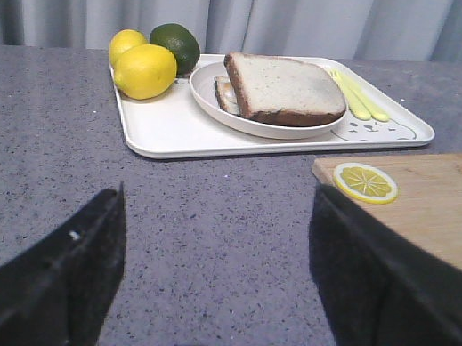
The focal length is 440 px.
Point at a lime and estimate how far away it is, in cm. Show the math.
Location: (173, 36)
Edge pixels: (160, 25), (194, 66)
Apparent size = √((194 − 160)² + (66 − 25)²) = 53 px
Physical size ≈ 6.9 cm
Distance = focal length × physical size / apparent size = 440 × 6.9 / 53 = 57.3 cm
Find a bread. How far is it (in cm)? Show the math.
Location: (283, 92)
Edge pixels: (231, 86), (343, 98)
Apparent size = √((343 − 231)² + (98 − 86)²) = 113 px
Physical size ≈ 13.5 cm
Distance = focal length × physical size / apparent size = 440 × 13.5 / 113 = 52.6 cm
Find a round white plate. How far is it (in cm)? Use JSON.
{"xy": [202, 76], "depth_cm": 57.0}
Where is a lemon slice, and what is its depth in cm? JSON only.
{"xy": [362, 181], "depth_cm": 40.4}
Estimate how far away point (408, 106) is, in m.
0.622
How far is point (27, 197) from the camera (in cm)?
35.3
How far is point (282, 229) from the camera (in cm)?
35.9
